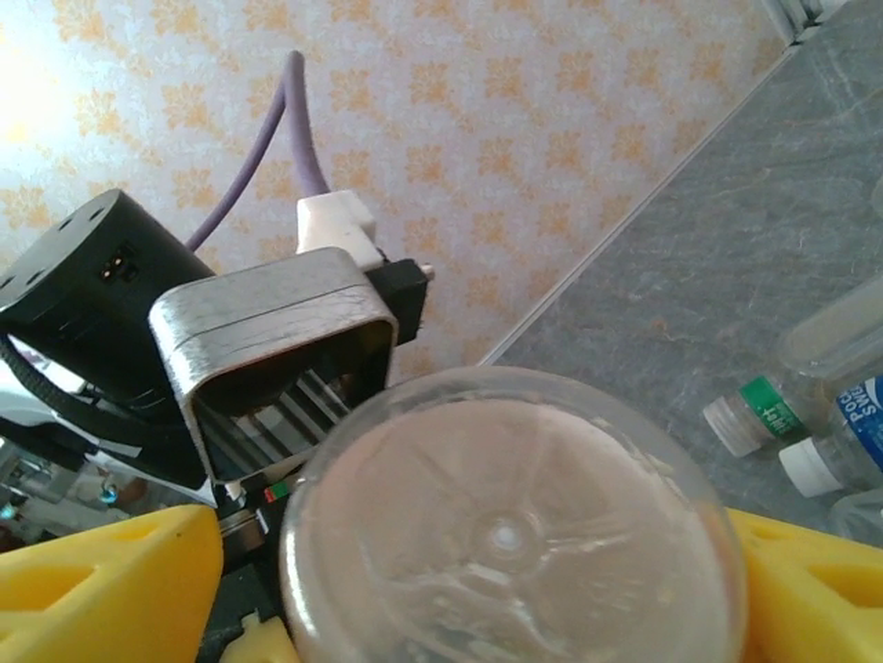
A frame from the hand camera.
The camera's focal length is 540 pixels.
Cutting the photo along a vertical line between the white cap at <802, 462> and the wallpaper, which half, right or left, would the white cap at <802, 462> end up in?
right
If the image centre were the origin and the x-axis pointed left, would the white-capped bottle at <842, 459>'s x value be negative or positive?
negative
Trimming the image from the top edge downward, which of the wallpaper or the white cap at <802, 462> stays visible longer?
the white cap
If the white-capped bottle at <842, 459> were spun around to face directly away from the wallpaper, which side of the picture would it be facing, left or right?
right
